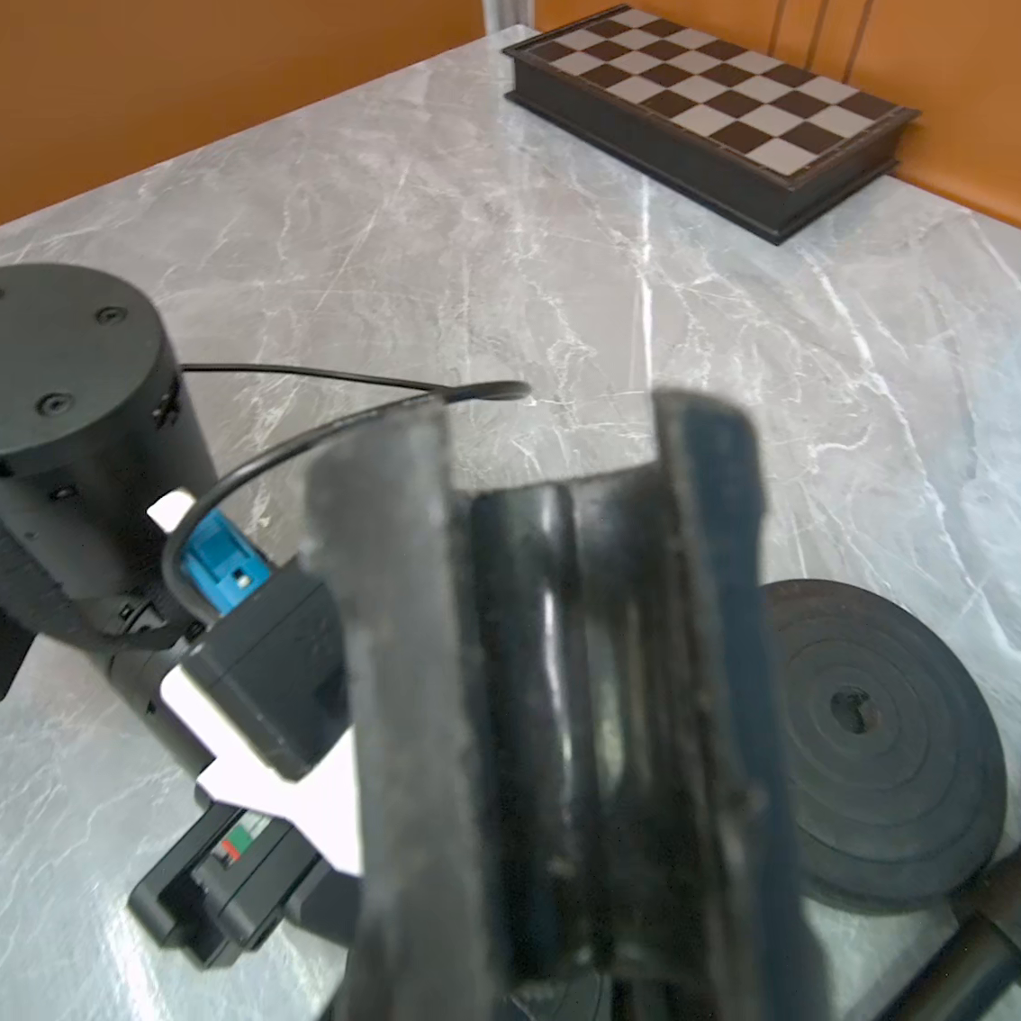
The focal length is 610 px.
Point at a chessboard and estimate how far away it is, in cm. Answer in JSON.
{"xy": [746, 130], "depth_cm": 44.5}
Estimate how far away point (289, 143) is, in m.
0.540
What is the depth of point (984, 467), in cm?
30.9
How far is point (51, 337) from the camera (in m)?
0.139
